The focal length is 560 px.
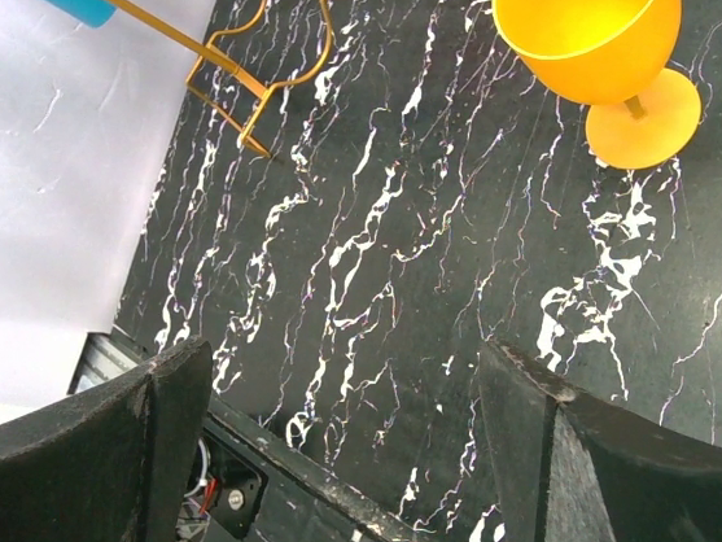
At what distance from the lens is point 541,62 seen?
27.0 centimetres

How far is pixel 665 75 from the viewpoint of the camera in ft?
1.262

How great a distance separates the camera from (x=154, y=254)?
737mm

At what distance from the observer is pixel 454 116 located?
0.491m

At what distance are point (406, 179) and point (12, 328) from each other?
546 mm

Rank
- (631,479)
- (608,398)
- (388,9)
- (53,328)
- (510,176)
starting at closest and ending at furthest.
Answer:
(631,479) → (608,398) → (510,176) → (388,9) → (53,328)

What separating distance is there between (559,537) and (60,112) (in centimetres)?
75.4

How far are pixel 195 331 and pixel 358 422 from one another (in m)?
0.260

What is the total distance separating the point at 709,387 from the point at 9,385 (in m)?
0.779

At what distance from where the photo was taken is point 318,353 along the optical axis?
1.746 feet

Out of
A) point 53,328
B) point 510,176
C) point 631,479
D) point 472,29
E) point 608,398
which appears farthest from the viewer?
point 53,328

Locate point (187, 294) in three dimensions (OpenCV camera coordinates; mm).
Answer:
(-208, 29, 678)

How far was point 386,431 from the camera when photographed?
47.0cm

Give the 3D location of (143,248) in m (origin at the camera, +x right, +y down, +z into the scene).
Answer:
(-0.291, -0.030, 0.758)

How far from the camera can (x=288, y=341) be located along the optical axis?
0.559m

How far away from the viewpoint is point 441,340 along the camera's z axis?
45.6 cm

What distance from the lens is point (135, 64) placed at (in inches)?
28.93

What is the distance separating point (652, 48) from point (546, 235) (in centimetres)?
17.1

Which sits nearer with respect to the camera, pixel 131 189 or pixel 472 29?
pixel 472 29

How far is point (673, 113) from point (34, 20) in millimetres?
664

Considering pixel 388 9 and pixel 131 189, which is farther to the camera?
pixel 131 189

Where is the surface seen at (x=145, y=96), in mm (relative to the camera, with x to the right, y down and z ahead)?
(-285, -231, 753)
